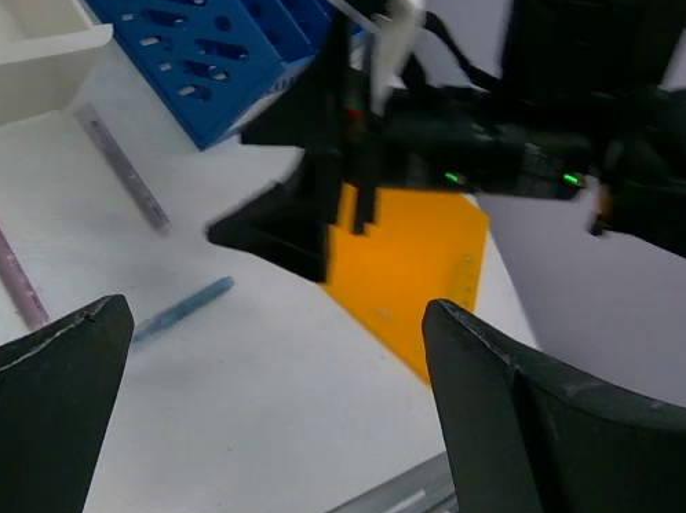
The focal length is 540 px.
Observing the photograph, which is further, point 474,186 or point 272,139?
point 272,139

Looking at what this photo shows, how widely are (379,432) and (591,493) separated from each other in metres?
0.459

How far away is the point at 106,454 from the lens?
0.332 metres

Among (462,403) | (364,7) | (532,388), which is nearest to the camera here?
(532,388)

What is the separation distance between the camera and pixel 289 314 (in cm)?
48.6

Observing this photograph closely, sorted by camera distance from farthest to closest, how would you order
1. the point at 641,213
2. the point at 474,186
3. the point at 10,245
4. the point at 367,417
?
the point at 367,417 > the point at 10,245 > the point at 474,186 > the point at 641,213

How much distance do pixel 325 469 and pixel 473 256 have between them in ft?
1.258

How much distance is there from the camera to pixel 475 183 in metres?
0.287

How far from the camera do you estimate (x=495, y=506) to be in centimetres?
10.0

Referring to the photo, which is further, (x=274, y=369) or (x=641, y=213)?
(x=274, y=369)

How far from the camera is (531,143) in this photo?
10.71 inches

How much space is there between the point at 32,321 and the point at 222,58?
24.8cm

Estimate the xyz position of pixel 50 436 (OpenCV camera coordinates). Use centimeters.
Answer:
(-5.6, 3.4, 9.8)

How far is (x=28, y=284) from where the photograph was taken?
0.332 meters

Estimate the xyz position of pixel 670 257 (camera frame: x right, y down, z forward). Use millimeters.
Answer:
(426, 1, 742)

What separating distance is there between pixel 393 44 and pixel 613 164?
11.9 cm

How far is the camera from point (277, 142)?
0.373m

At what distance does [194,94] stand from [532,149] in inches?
12.06

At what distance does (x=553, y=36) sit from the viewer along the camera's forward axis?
23.4 centimetres

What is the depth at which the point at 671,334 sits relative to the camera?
74.9cm

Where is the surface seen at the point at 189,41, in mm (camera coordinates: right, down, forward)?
(-127, -178, 434)

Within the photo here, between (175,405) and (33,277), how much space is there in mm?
131

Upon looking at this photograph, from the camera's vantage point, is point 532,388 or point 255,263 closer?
point 532,388
